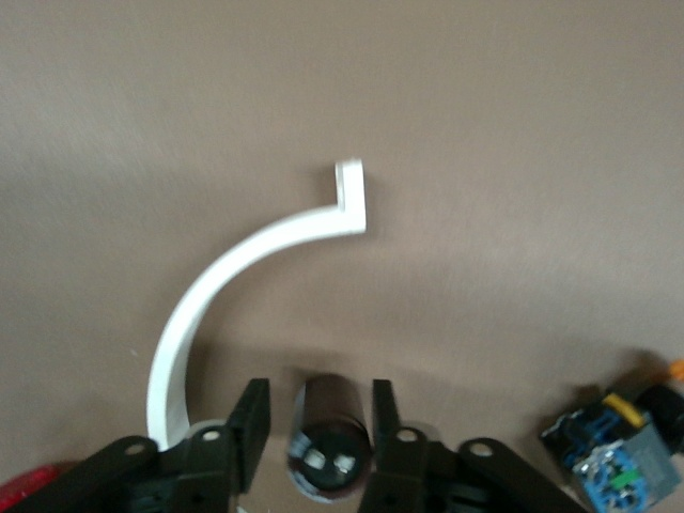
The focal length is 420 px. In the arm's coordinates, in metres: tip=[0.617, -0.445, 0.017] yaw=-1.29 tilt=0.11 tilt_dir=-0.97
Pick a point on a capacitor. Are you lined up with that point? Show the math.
Capacitor: pixel (331, 428)
Spot straight below the gripper: (319, 417)
Gap right in the image ~ 0.004 m
Gap up in the image ~ 0.009 m (measured in the arm's xy plane; from this camera angle, the point appears below the landing spot)
Image right, in the arm's axes = (cos(yaw), sin(yaw)) = (cos(-1.29), sin(-1.29)) = (0.277, -0.961)
Image up, in the arm's axes = (-sin(yaw), cos(yaw)) = (0.961, 0.277)
Move = gap right * image right + gap up * image up = 0.004 * (0.277, -0.961) + 0.009 * (0.961, 0.277) = (0.010, -0.001) m
New position = tip + move = (0.617, -0.445) + (0.010, -0.001) = (0.627, -0.446) m
Distance to move = sqrt(0.010**2 + (-0.001)**2) = 0.010 m
Lined up (within 0.02 m)? 0.010 < 0.02, so yes
